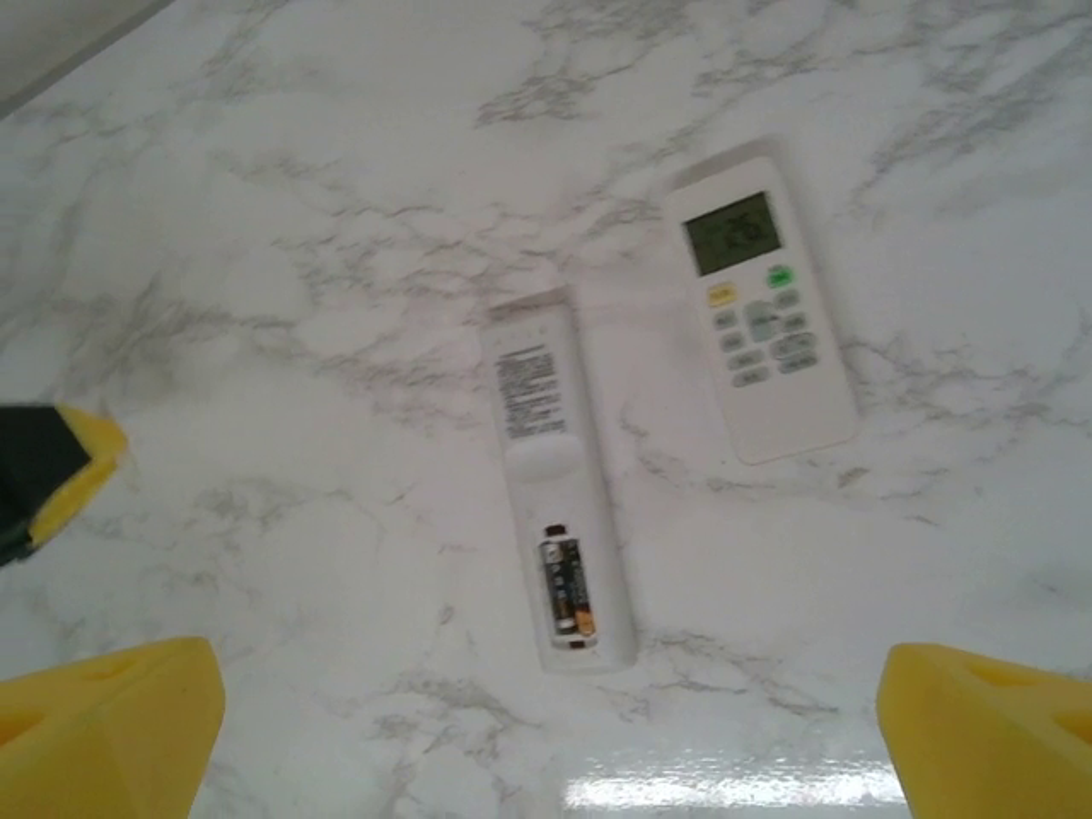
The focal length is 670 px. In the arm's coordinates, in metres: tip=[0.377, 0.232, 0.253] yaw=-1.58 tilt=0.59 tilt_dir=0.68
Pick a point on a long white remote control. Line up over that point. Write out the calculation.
Long white remote control: pixel (744, 260)
Where the gripper would land: (752, 498)
Offset right in the picture ≈ -0.001 m
Offset up in the picture ≈ 0.107 m
Picture right, in the arm's axes = (cos(yaw), sin(yaw)) = (cos(-1.58), sin(-1.58)) = (-0.009, -1.000)
Picture up, in the arm's axes = (-sin(yaw), cos(yaw)) = (1.000, -0.009)
Move = offset right · picture right + offset up · picture up = -0.001 · (-0.009, -1.000) + 0.107 · (1.000, -0.009) = (0.107, 0.000) m
New position = tip + move = (0.377, 0.232) + (0.107, 0.000) = (0.484, 0.232) m
Length of the move = √(0.107² + 0.000²) = 0.107 m
Lined up before the move (within 0.02 m)? 0.107 ≥ 0.02, so no
